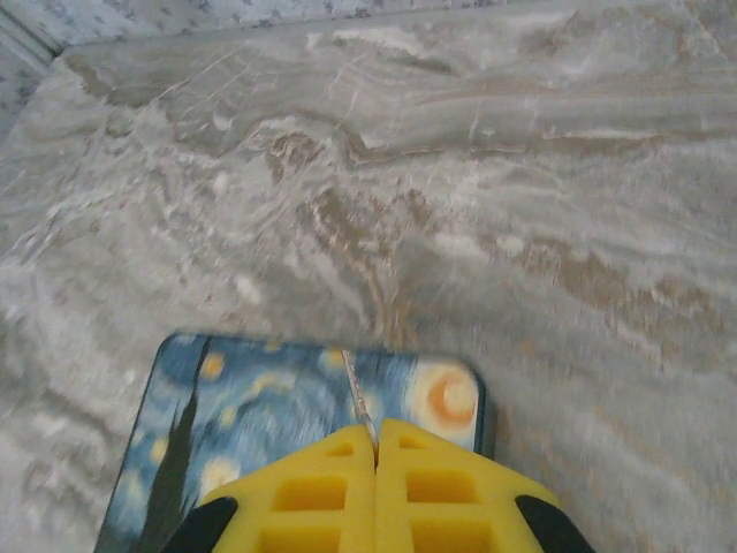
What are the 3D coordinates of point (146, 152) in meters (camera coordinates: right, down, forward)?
(-0.219, -0.122, 0.438)

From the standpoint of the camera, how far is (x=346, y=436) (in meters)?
0.084

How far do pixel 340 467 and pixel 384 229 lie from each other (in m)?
0.248

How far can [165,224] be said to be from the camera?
39.0cm

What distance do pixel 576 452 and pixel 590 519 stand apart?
30mm

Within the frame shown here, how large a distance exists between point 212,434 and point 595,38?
349 mm

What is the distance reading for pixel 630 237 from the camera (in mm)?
253

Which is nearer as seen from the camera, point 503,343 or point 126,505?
point 126,505

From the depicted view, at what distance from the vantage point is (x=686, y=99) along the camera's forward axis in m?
0.272

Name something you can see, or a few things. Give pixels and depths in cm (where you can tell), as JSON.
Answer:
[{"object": "key", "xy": [362, 401]}, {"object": "box lid", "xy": [288, 403], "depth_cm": 20.4}]

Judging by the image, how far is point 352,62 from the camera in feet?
1.265

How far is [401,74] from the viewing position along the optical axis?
36.1cm

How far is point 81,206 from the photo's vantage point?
17.43 inches

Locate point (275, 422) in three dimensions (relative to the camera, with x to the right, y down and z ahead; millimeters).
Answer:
(-43, 66, 203)

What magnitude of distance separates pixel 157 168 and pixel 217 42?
15.7 cm

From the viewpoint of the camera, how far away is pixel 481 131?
0.314m

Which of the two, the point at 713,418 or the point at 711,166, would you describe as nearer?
the point at 713,418
